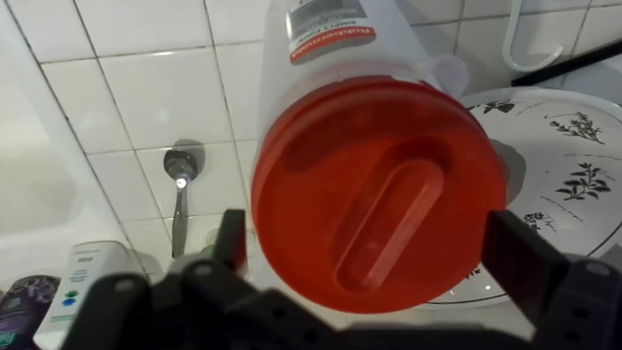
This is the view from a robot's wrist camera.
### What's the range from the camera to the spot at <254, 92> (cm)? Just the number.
44.3

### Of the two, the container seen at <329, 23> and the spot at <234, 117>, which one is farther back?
spot at <234, 117>

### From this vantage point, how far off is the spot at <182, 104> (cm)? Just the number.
44.9

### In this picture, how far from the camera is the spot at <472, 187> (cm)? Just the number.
20.1

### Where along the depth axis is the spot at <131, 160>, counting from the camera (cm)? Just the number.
49.3

